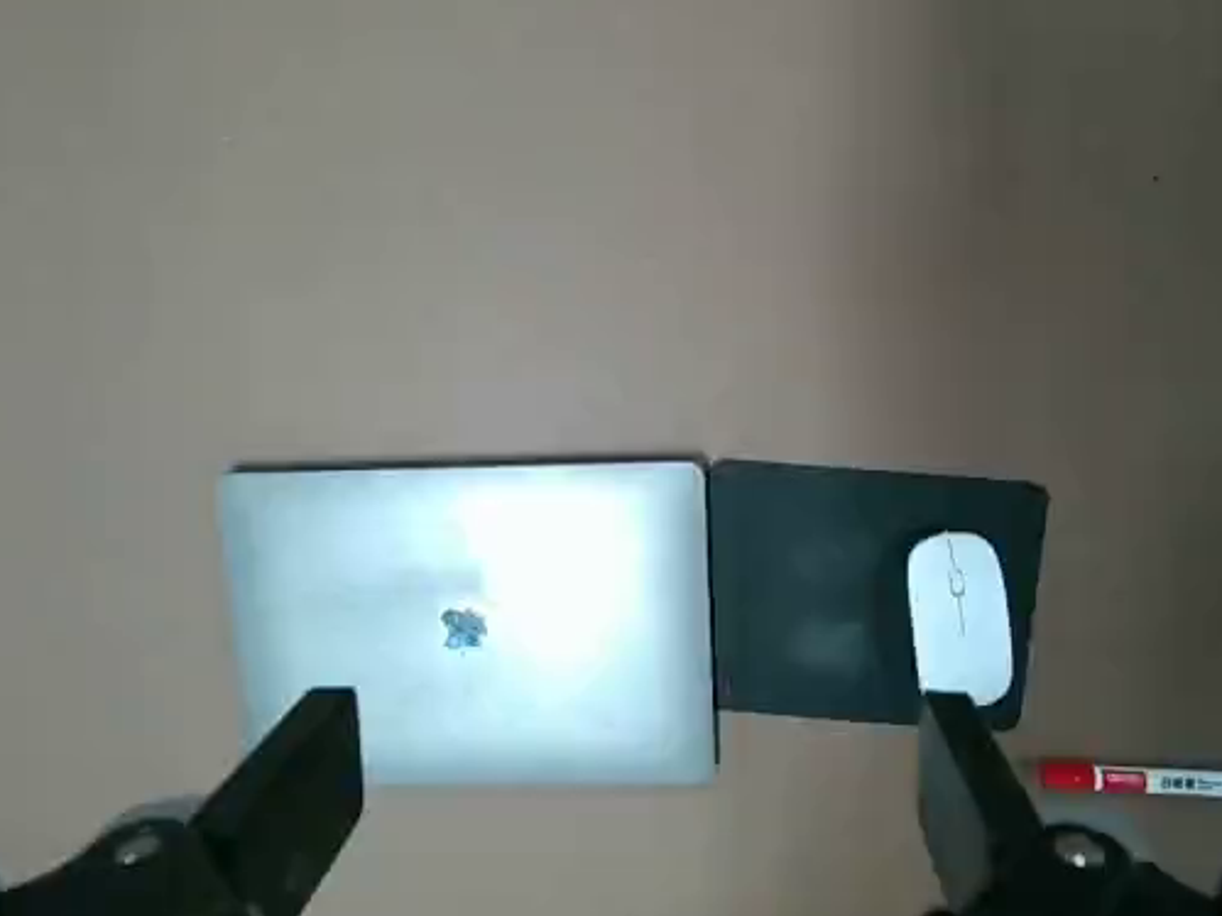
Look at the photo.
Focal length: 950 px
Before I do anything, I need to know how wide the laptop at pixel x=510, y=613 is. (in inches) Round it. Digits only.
8
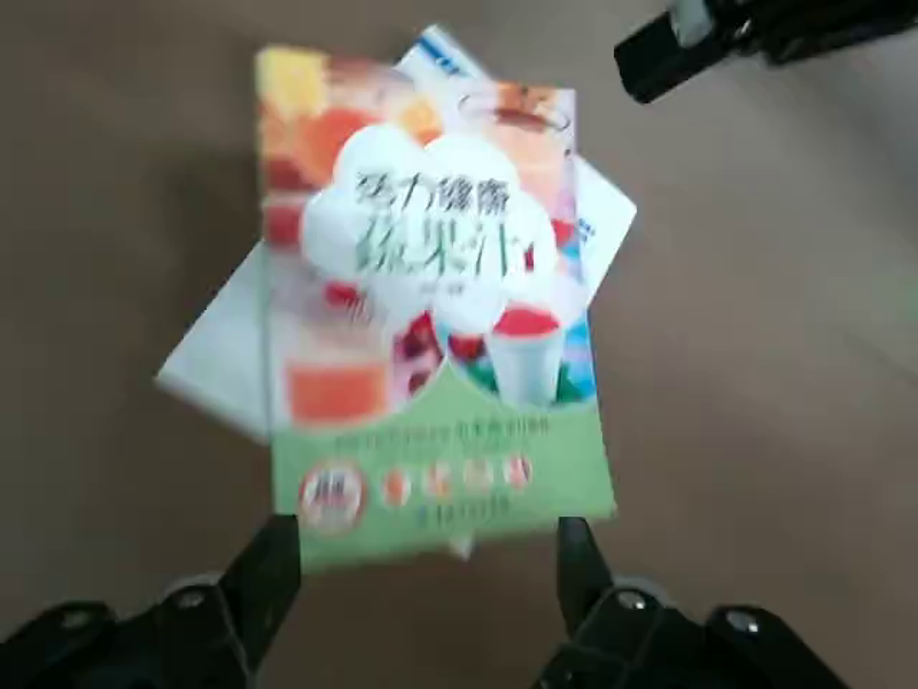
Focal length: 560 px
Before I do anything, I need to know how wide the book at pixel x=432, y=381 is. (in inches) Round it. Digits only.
7
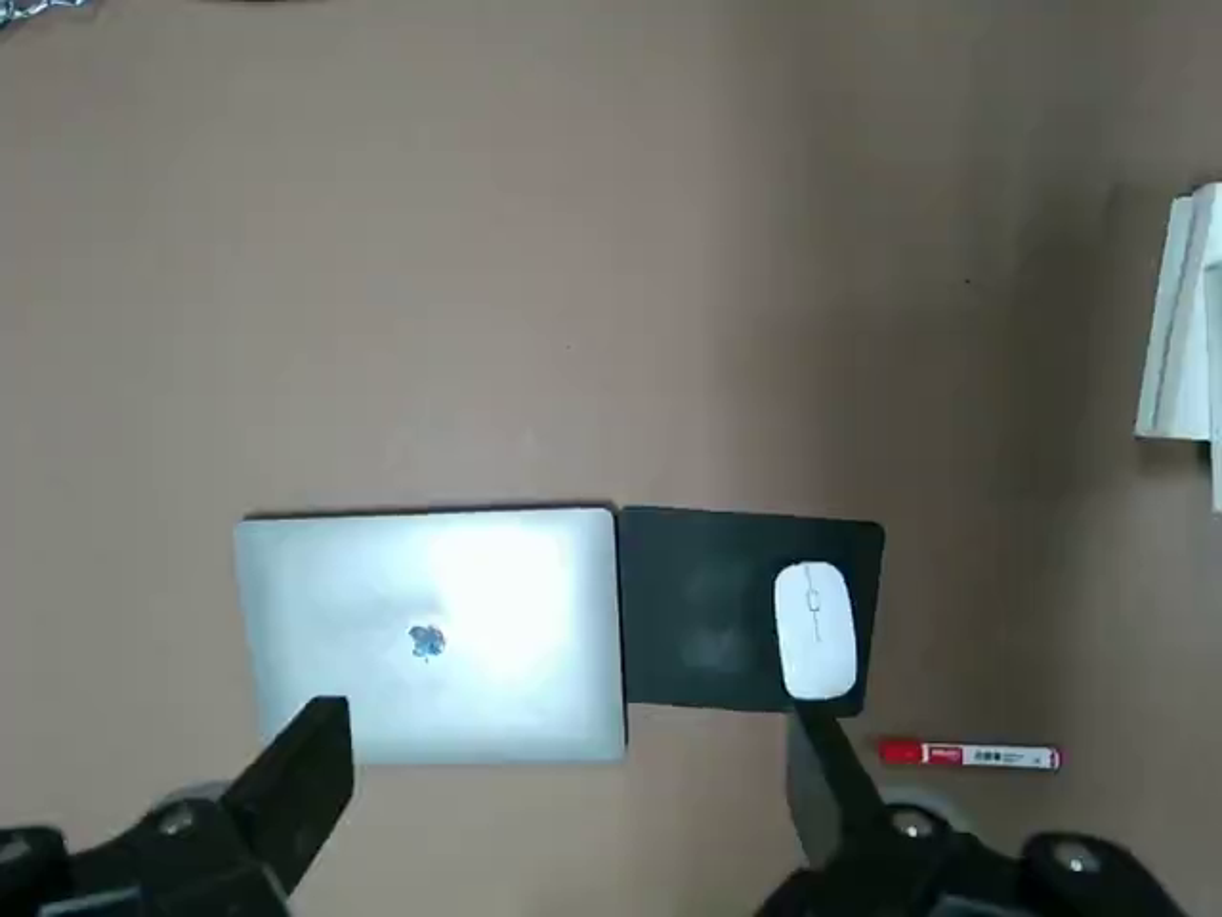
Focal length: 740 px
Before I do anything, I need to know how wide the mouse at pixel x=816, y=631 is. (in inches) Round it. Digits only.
2
